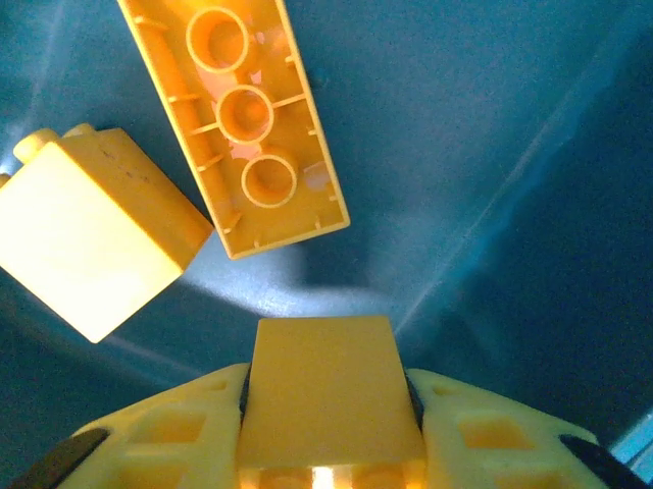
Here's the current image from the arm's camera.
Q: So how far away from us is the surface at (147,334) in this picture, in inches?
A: about 5.2 inches
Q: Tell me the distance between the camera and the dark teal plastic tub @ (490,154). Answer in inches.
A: about 4.5 inches
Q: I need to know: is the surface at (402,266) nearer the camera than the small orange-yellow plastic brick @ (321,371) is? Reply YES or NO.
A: NO
